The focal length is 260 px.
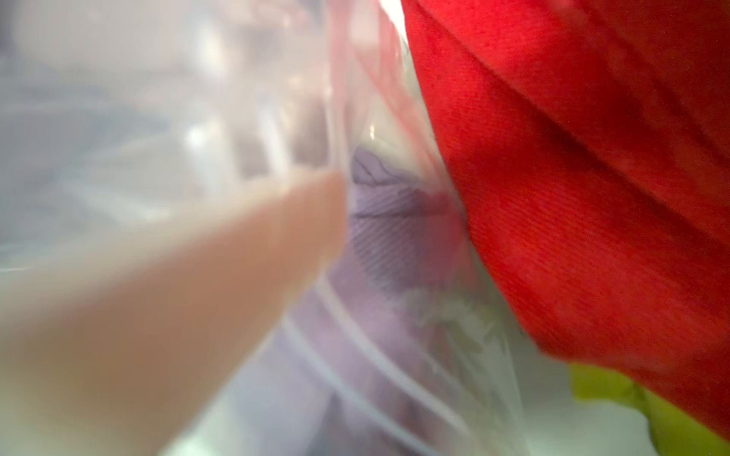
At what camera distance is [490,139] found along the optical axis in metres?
0.085

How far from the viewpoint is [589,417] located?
98mm

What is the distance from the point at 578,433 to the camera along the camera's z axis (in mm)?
99

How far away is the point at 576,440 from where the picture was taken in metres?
0.099

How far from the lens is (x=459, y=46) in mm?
87
